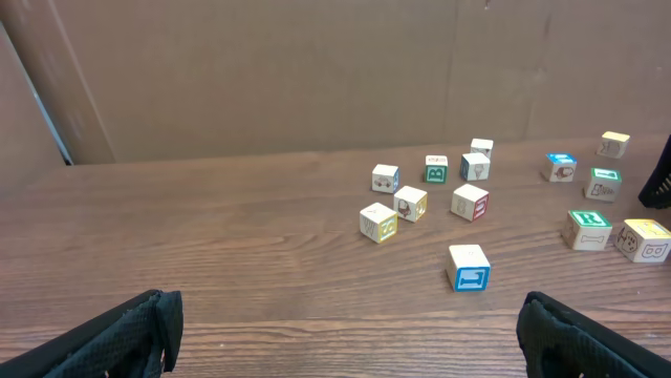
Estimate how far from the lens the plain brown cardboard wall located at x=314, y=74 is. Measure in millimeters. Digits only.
586
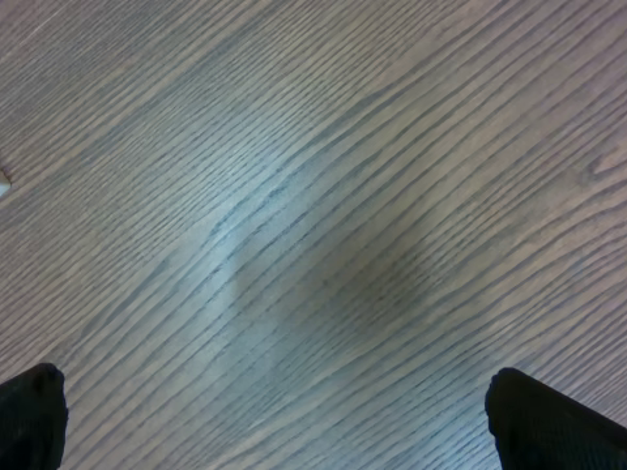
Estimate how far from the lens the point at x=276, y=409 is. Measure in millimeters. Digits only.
271
